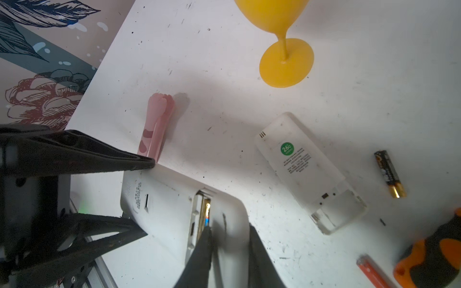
- What forward advance puts the fingertips level with the green sticker? In centimetres, please. Tell me briefly.
- Roughly 10.5 centimeters.
- What forward advance puts the fingertips level with the black-and-gold battery? In centimetres, please. Tell me briefly.
- Something like 6.3 centimeters.
- can u tell if the black-and-gold battery is left or right of gripper
Tell me briefly.
- The answer is right.
- Measure the sideways offset of the green sticker from the jaws. In centimetres, please. Tell me briefly.
- It comes to 7.0 centimeters right.
